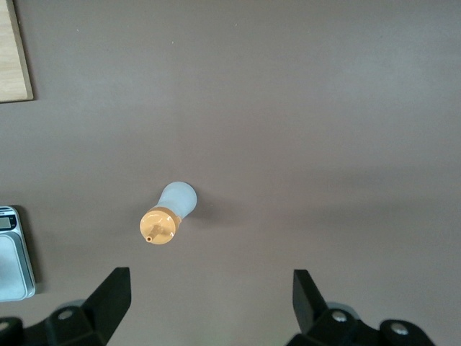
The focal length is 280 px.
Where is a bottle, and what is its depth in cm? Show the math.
Pixel: (159, 225)
Endpoints: (157, 205), (180, 222)
Size in the image = √((180 − 157)² + (222 − 205)²) = 29 px
Real size ≈ 4.3 cm
Depth = focal length × real size / size in the image = 280 × 4.3 / 29 = 41.5 cm
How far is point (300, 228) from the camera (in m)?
0.568
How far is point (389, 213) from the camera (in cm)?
55.8
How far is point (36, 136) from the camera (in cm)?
54.1
